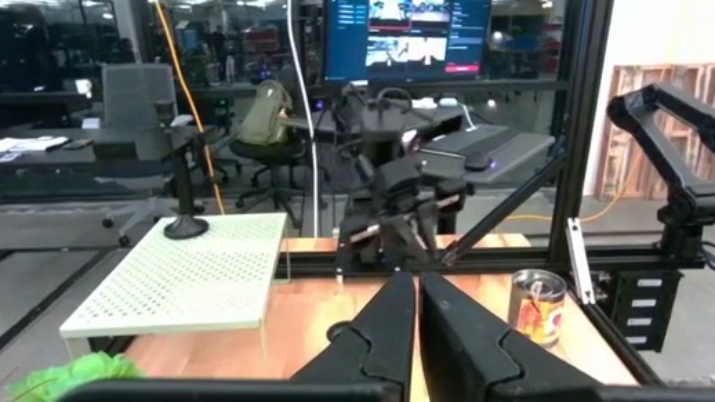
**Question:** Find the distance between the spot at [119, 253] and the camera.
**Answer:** 9.3 ft.

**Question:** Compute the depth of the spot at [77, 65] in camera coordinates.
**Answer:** 11.6 ft.

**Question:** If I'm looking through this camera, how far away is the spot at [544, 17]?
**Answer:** 11.2 ft.

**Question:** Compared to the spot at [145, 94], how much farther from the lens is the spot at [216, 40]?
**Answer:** 1.7 ft.

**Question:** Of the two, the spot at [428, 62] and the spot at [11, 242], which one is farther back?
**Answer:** The spot at [11, 242].

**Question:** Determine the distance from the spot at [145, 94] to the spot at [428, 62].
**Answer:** 7.4 ft.

